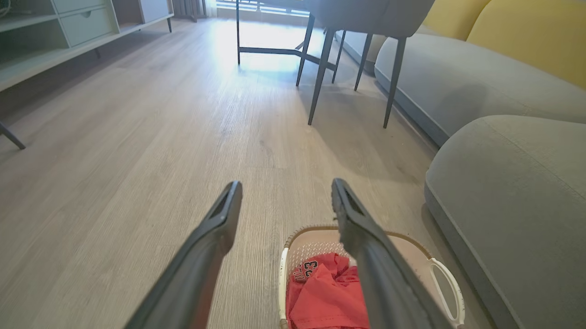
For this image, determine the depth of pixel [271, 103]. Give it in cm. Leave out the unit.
121
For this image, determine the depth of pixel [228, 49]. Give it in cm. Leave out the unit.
189
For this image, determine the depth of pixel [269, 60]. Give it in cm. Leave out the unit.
175
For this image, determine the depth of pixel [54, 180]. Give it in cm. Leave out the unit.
69
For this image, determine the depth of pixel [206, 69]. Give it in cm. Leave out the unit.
148
